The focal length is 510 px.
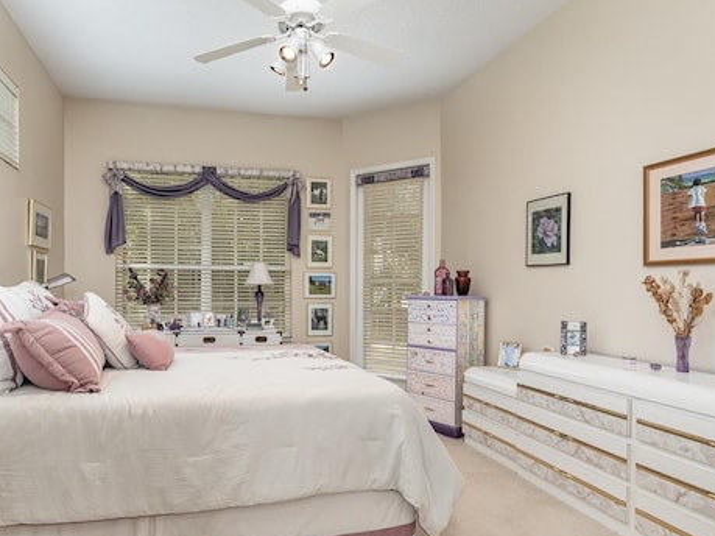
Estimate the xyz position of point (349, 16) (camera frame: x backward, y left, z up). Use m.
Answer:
(-3.37, 0.06, 1.66)

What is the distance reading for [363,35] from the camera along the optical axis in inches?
142

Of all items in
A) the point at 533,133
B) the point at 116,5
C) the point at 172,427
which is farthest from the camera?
the point at 533,133

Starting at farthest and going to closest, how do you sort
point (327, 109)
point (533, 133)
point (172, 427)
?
point (327, 109), point (533, 133), point (172, 427)

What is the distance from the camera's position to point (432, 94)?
4.89 m

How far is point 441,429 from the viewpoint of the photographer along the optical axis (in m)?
4.13

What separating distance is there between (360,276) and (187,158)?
216 centimetres

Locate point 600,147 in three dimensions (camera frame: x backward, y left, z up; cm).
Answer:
(-317, -143, 72)

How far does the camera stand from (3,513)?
1661mm

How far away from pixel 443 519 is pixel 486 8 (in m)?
3.00

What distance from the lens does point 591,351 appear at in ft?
10.5

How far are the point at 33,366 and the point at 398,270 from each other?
3.80 m

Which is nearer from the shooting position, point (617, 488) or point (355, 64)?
point (617, 488)

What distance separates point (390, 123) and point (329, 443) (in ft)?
12.8

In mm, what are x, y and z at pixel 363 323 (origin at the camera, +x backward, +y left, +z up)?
(-5399, -49, -582)

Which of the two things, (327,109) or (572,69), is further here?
(327,109)

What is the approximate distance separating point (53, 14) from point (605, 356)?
401 cm

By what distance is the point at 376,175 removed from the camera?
5.33 meters

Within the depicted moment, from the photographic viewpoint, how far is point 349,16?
11.0 feet

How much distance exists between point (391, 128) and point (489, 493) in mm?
3551

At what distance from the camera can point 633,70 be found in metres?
2.94

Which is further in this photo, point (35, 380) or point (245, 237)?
point (245, 237)

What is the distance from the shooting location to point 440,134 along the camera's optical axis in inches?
198
